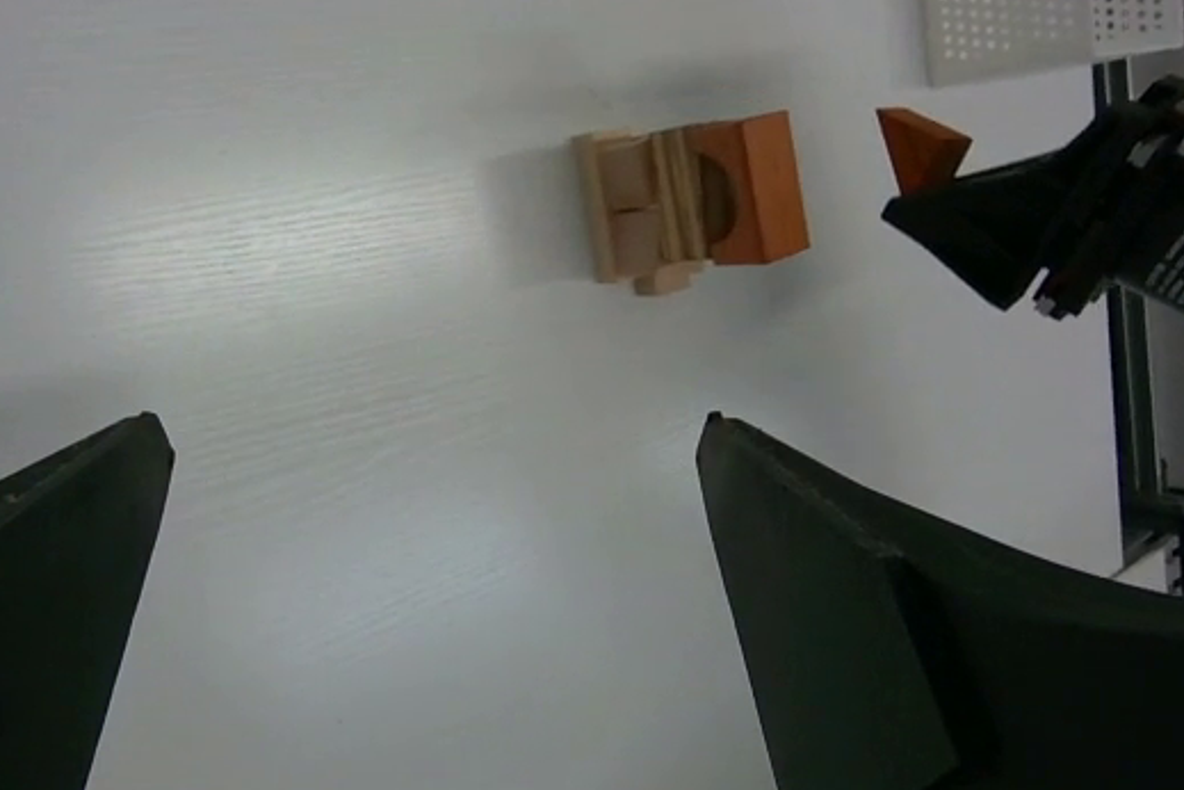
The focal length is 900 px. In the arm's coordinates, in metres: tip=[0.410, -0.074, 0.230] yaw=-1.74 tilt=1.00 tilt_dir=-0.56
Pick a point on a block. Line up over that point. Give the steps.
Block: pixel (925, 149)
Where the gripper would land: (156, 387)
Error right in the image ≈ 0.354 m
Error up in the image ≈ 0.110 m
Image right, in the arm's axes = (cos(yaw), sin(yaw)) = (cos(-1.74), sin(-1.74)) = (-0.168, -0.986)
Image up, in the arm's axes = (-sin(yaw), cos(yaw)) = (0.986, -0.168)
Move = error right × image right + error up × image up = 0.354 × (-0.168, -0.986) + 0.110 × (0.986, -0.168) = (0.049, -0.368) m
Goal = tip + move = (0.410, -0.074) + (0.049, -0.368) = (0.459, -0.442) m
Length of the move = √(0.049² + (-0.368)²) = 0.371 m
Lined up already (within 0.02 m)? 0.371 ≥ 0.02, so no
